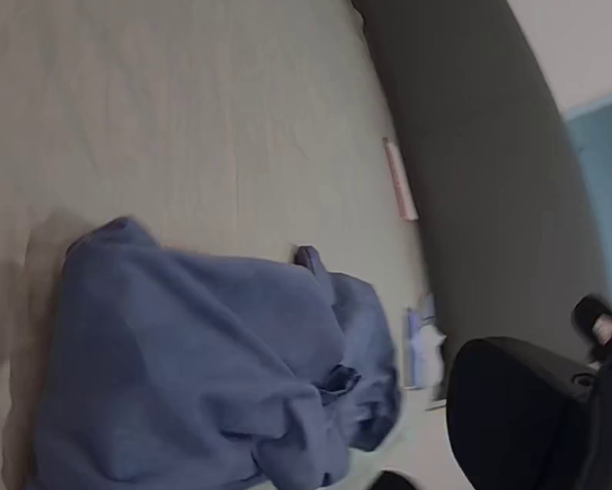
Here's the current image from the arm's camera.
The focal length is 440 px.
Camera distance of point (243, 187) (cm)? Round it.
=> 33 centimeters
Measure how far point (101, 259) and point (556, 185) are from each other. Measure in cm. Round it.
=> 122 centimeters
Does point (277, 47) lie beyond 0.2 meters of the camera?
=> yep
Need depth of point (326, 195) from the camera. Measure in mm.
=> 528 millimeters
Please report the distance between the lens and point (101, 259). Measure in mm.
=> 150 millimeters
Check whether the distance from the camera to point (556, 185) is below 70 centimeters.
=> nope
